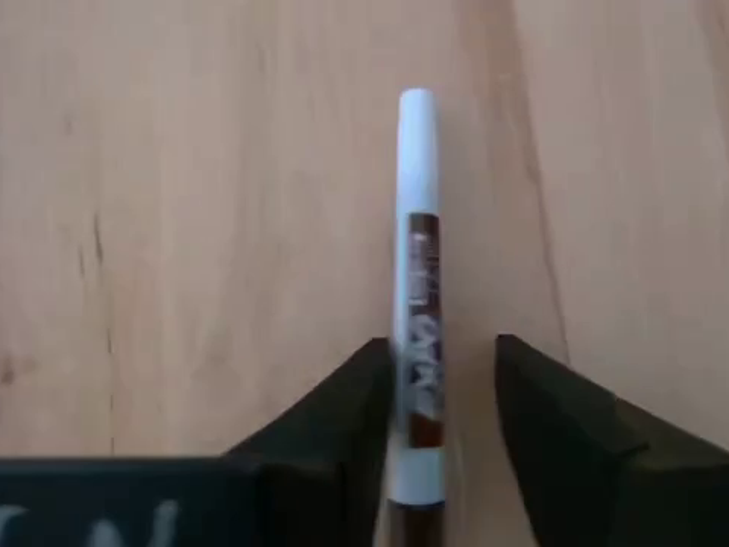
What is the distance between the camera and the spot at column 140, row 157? Depth: 114 millimetres.
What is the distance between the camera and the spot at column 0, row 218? Depth: 116 millimetres.
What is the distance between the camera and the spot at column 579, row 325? Depth: 98 millimetres.
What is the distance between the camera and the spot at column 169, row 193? Depth: 112 millimetres.
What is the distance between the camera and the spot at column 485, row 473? Depth: 97 millimetres.
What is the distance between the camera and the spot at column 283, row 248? Depth: 107 millimetres.
